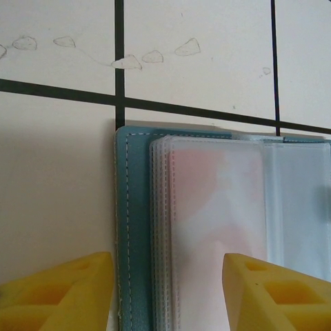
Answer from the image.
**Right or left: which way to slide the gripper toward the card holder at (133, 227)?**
Compared with the jaws, the card holder at (133, 227) is off to the left.

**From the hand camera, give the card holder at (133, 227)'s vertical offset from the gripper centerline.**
The up/down offset of the card holder at (133, 227) from the tool axis, in the gripper's own frame, is 0.7 cm up.

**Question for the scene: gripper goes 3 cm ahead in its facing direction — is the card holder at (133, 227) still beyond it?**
nope

